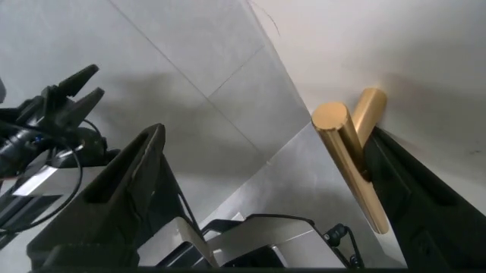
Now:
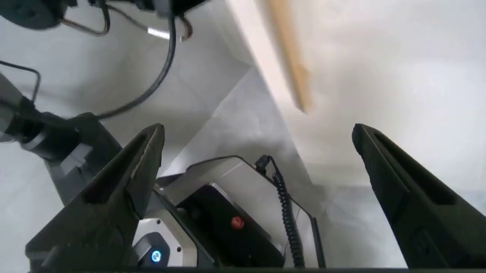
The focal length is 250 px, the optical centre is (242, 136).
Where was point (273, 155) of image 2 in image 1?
[353, 225]
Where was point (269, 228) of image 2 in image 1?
out of view
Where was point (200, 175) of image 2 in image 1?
[261, 231]
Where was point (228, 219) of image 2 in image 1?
out of view
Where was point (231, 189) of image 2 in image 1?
[294, 259]
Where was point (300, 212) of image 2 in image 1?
out of view
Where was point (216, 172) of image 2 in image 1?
[279, 233]
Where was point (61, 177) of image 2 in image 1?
hidden
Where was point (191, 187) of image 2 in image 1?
[250, 243]
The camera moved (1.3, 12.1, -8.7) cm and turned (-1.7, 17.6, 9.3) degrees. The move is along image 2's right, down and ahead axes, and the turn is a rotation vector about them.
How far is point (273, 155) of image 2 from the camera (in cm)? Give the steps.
Same point in image 1: (353, 225)
Lens distortion: small
With the camera's turn undone = (353, 225) rotated by (1.7, -17.6, -9.3) degrees = (280, 198)
Parallax in y = 198 − 155 = 43 px
Pixels from centre = 198 − 136 = 62 px
Depth = (focal length × move down − pixels from centre × move ahead) ÷ parallax = (250 × 12.1 − 62 × (-8.7)) ÷ 43 = (3025 − (-539.4)) ÷ 43 = 3564.4 ÷ 43 = 82.9 cm
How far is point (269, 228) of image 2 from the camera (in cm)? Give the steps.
Same point in image 1: out of view, so can't triangulate
Depth ≈ 67.2 cm
